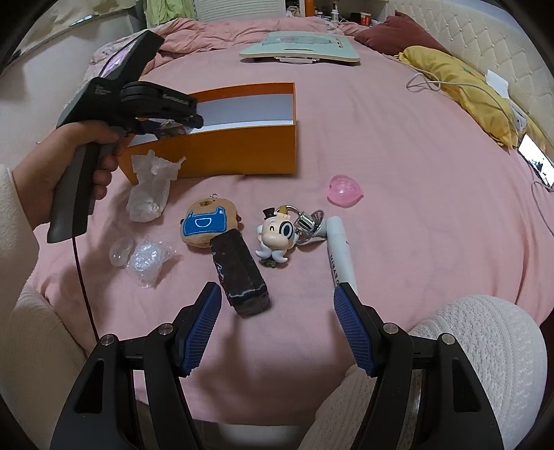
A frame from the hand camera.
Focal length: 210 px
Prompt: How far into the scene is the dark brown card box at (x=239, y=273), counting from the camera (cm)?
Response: The camera is 13.7cm from the dark brown card box at (x=239, y=273).

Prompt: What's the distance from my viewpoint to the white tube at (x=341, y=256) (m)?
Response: Approximately 0.158m.

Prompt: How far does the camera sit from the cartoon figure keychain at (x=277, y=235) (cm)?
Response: The cartoon figure keychain at (x=277, y=235) sits about 16.3cm away.

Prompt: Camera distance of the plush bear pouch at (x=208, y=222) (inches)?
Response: Maybe 6.7in.

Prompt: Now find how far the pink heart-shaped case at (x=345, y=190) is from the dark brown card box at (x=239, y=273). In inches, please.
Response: approx 5.4in

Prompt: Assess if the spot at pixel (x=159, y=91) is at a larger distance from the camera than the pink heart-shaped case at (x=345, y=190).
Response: nope

